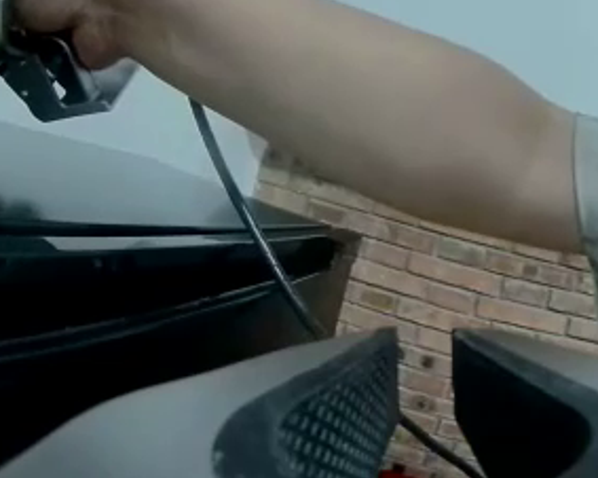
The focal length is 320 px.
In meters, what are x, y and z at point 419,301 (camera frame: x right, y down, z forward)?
(0.286, 0.165, 0.766)

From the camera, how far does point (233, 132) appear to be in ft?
2.724

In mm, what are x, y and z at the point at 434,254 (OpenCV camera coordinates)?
(321, 48, 741)

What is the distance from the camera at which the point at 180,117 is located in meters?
0.795

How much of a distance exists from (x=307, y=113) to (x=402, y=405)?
2.862 feet

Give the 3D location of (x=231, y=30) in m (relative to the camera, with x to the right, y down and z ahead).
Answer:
(-0.037, -0.090, 0.132)

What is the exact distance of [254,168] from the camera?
0.934 m

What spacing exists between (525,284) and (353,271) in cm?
43.4

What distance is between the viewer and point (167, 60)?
0.158 meters

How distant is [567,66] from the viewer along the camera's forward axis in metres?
0.425

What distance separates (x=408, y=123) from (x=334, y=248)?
0.183m

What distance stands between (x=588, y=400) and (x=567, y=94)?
68.3 centimetres

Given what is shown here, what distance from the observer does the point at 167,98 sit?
75.8 centimetres

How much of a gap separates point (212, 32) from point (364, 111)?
0.082m

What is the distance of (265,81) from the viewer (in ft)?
0.448

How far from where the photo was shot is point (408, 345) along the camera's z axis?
0.786 metres

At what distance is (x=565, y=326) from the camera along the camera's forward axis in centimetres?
60.5
